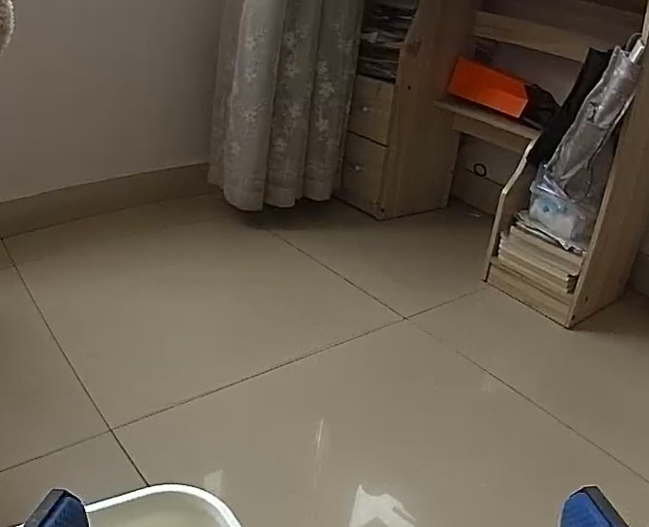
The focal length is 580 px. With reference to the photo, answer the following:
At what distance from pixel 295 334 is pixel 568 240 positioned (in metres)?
0.60

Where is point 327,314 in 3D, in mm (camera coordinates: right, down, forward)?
(6, 96, 1101)

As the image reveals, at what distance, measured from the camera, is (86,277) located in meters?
1.13

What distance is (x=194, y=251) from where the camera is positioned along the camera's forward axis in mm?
1275

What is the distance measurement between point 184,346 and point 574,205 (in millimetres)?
800

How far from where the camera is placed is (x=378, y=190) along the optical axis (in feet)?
4.99

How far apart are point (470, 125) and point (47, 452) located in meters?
1.30

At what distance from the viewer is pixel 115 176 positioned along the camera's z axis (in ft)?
4.68

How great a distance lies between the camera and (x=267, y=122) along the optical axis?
1323mm

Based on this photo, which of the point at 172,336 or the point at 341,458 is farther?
the point at 172,336

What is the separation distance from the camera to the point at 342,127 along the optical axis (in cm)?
147.8

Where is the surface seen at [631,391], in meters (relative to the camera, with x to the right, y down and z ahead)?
(0.578, 0.226, 0.971)

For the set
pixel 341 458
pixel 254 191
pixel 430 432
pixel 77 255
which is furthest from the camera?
pixel 254 191

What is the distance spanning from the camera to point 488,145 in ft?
5.56

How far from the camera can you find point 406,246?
4.676 feet

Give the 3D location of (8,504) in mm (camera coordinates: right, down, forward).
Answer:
(-399, 291, 609)

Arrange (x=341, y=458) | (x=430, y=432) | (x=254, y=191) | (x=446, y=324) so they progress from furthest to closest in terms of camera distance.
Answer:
1. (x=254, y=191)
2. (x=446, y=324)
3. (x=430, y=432)
4. (x=341, y=458)

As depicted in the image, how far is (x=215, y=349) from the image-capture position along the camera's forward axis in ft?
3.16

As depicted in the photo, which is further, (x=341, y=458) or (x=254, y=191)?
(x=254, y=191)

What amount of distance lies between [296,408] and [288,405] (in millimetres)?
14

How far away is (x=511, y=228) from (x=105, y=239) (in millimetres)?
915

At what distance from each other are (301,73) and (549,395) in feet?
2.86

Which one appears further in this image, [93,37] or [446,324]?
[93,37]
